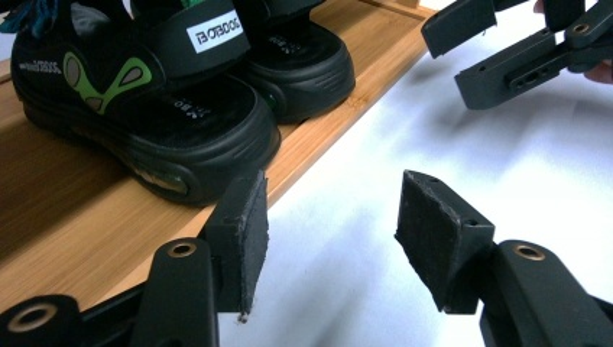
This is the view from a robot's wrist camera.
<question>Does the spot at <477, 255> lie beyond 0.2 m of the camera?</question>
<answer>No</answer>
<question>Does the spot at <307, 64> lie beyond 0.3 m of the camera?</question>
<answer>No</answer>
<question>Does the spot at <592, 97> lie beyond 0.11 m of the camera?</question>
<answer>Yes</answer>
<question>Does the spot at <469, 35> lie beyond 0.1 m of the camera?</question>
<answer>Yes</answer>
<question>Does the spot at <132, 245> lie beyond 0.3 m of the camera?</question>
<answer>No</answer>
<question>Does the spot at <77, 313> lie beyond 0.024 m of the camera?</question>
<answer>Yes</answer>
